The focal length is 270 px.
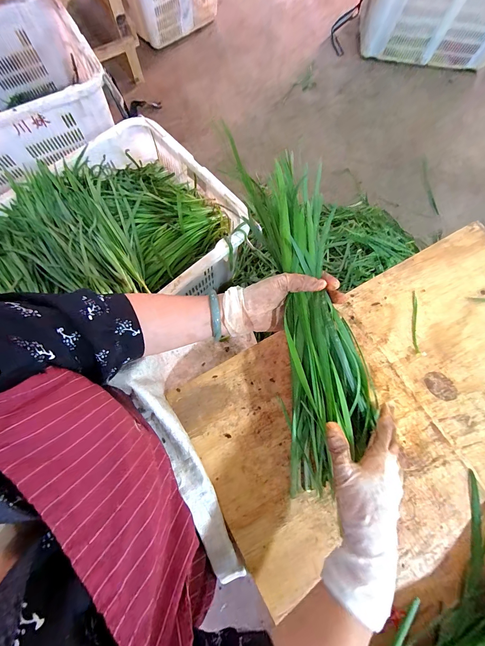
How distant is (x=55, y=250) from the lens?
0.592m

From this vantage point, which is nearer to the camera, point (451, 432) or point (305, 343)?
point (305, 343)

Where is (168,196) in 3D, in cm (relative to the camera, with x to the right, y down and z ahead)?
(-20.0, -33.7, 71.7)

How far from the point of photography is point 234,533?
0.335 m

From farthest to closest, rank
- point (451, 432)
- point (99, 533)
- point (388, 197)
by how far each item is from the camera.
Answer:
point (388, 197), point (451, 432), point (99, 533)

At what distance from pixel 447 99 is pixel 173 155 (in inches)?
60.75

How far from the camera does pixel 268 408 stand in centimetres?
38.0

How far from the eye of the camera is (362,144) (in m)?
1.213

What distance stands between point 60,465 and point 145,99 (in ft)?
5.299

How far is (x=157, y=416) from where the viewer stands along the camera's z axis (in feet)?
1.097

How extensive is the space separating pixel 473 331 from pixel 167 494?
0.484 m

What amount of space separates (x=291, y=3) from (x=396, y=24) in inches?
28.86

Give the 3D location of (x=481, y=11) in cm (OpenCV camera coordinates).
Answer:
(105.6, -137.6, 123.4)

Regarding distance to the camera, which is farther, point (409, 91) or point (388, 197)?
point (409, 91)

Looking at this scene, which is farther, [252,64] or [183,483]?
[252,64]

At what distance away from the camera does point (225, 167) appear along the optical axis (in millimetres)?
1266

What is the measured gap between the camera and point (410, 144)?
1254 millimetres

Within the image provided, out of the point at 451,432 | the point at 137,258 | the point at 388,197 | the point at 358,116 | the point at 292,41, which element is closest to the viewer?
the point at 451,432

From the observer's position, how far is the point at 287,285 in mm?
336

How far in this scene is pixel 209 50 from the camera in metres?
1.386

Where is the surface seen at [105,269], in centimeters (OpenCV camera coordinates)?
(-29.3, -11.3, 56.3)

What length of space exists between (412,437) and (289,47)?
1.976 meters

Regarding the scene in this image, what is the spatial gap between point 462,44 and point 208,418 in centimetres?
209.0
